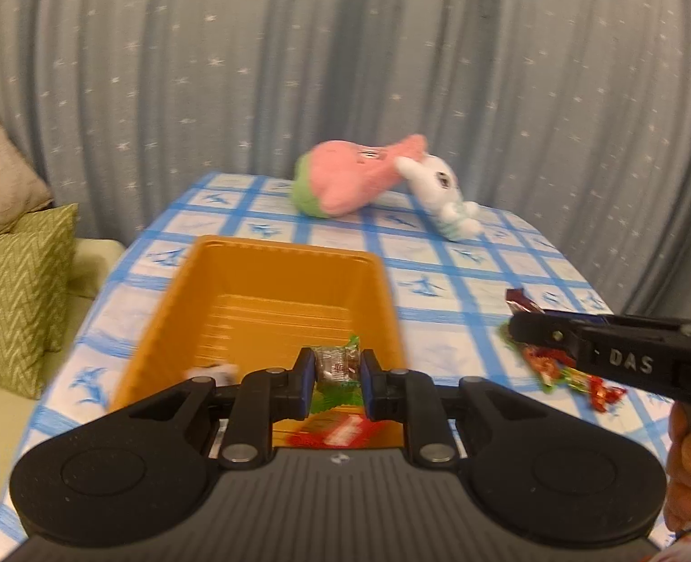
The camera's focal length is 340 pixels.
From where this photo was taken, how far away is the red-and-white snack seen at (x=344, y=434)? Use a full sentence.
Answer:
Judging by eye, the red-and-white snack seen at (x=344, y=434) is 22.7 centimetres from the camera.
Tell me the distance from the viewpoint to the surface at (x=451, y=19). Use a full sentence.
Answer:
The camera is separated from the surface at (x=451, y=19) by 56.2 centimetres.
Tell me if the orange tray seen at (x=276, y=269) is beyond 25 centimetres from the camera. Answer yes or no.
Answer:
Yes.
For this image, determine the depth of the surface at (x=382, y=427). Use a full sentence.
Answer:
From the viewpoint of this photo, the surface at (x=382, y=427) is 23.1 centimetres away.
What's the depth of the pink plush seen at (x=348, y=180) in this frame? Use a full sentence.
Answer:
Looking through the camera, the pink plush seen at (x=348, y=180) is about 52.8 centimetres away.
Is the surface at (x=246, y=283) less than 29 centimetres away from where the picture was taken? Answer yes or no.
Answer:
No.
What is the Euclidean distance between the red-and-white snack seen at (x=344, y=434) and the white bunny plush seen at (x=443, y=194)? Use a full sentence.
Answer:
Going straight from the red-and-white snack seen at (x=344, y=434) to the white bunny plush seen at (x=443, y=194) covers 43.6 centimetres.
